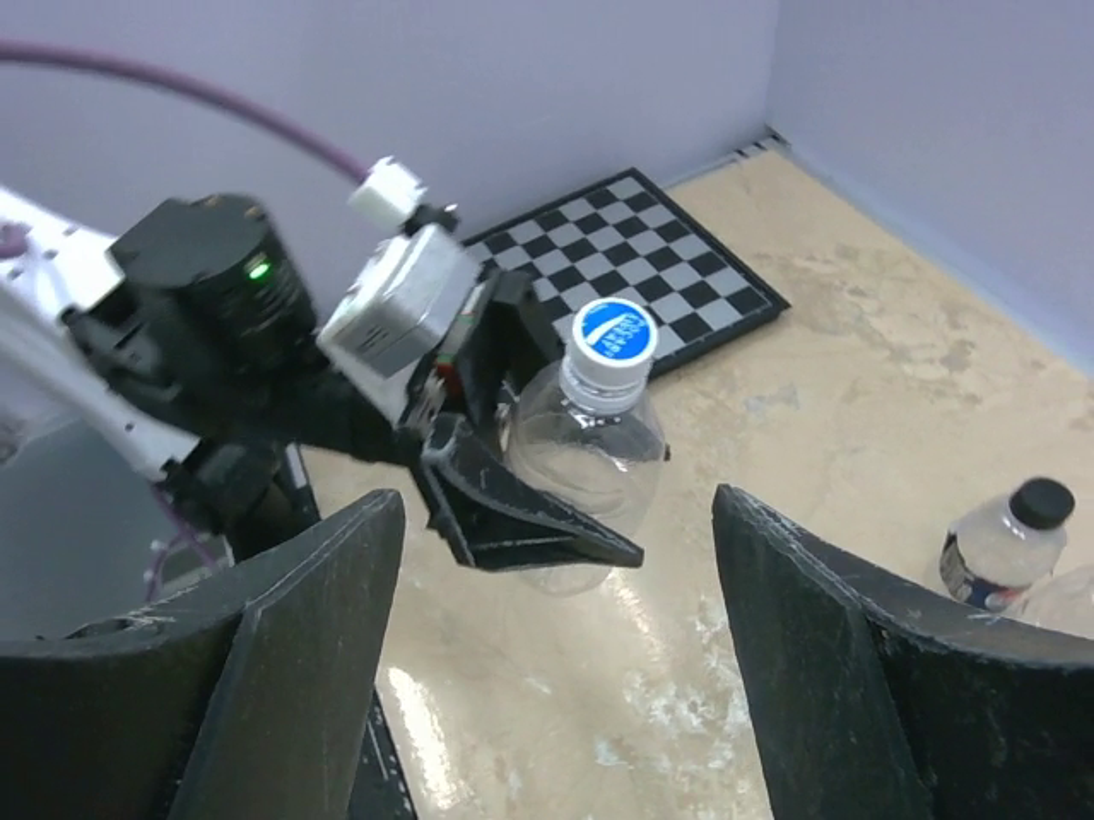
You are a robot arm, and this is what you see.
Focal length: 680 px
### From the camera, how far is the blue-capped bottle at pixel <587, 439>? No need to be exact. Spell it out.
Twenty-six centimetres.

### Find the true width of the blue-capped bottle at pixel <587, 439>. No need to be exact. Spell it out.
Six centimetres.

